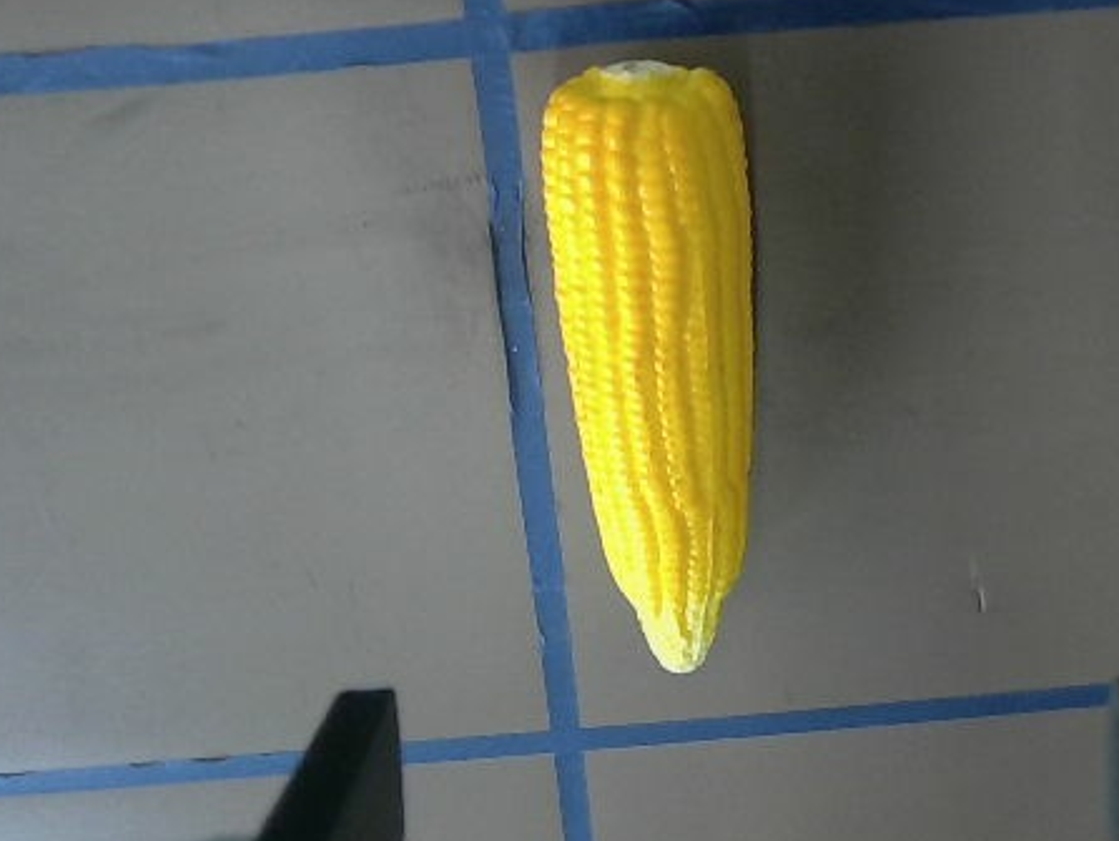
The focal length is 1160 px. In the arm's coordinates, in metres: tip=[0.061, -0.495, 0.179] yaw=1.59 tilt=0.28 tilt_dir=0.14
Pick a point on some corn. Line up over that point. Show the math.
Corn: at (653, 355)
Spot straight below the gripper: (685, 327)
Error right in the image ≈ -0.007 m
Error up in the image ≈ -0.008 m
Image right, in the arm's axes = (cos(yaw), sin(yaw)) = (cos(1.59), sin(1.59)) = (-0.019, 1.000)
Image up, in the arm's axes = (-sin(yaw), cos(yaw)) = (-1.000, -0.019)
Move = error right × image right + error up × image up = -0.007 × (-0.019, 1.000) + (-0.008) × (-1.000, -0.019) = (0.008, -0.007) m
Goal = tip + move = (0.061, -0.495) + (0.008, -0.007) = (0.069, -0.502) m
Length of the move = √(0.008² + (-0.007)²) = 0.011 m
Lined up already (within 0.02 m)? 0.011 < 0.02, so yes
